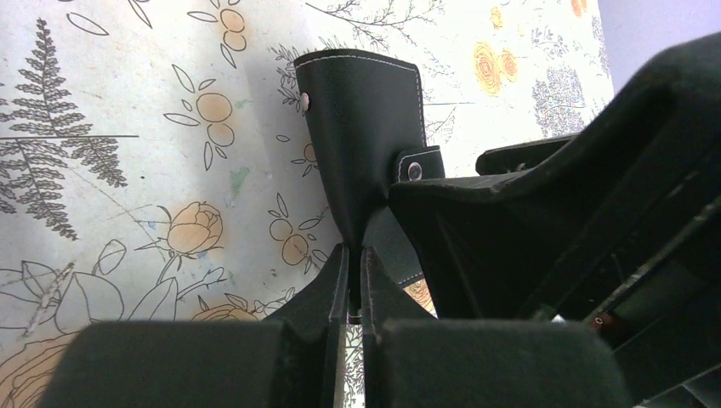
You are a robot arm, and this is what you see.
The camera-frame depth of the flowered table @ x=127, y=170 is 4.4 inches.
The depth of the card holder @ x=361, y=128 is 5.6 inches.
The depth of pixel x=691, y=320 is 2.6 inches.
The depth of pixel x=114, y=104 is 4.3 inches.
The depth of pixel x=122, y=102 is 4.4 inches.
